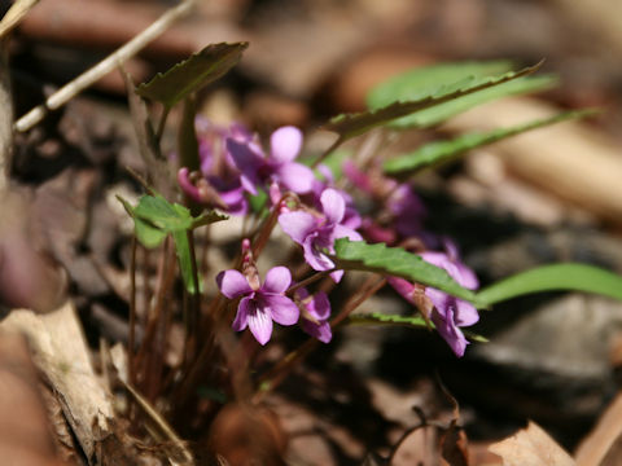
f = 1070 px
Please tell me how long the green leaf at pixel (419, 104) is. I need it in centimetres. -> 4.9
Going by actual dimensions, which is the bigger object here, the small purple flower at pixel (449, 303) or the flower cluster at pixel (315, 232)? -> flower cluster
